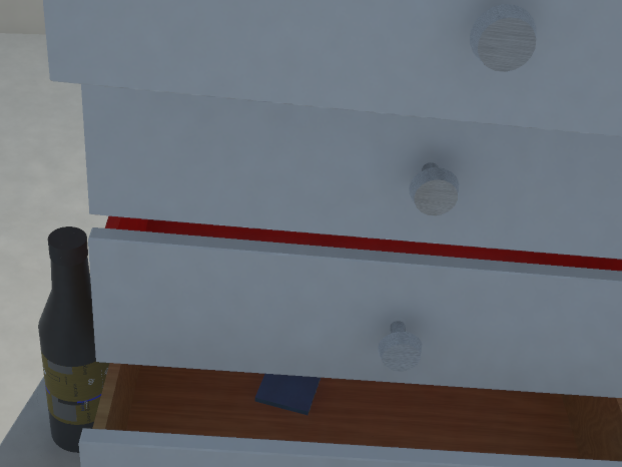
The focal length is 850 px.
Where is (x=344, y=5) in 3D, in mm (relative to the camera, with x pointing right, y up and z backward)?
(14, 98, -363)

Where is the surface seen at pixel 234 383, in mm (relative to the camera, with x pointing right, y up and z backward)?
(-64, -126, -714)

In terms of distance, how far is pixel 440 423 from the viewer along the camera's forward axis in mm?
702

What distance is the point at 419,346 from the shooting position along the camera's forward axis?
0.522 meters

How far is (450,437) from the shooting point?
69.1cm

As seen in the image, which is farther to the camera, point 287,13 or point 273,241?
point 273,241

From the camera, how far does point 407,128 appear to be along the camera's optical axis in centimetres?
46.4

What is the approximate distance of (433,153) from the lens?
474 mm

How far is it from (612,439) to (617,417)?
19 mm

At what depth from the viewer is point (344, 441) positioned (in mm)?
677

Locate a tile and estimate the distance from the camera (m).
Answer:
(287, 392), 0.706 m

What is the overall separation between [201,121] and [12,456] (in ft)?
1.543

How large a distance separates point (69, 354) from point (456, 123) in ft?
1.356

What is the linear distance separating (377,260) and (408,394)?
24.7 centimetres

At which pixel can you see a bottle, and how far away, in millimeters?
(70,341), 711 millimeters

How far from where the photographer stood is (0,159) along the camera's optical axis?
9.190ft

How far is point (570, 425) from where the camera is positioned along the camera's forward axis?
0.714 m
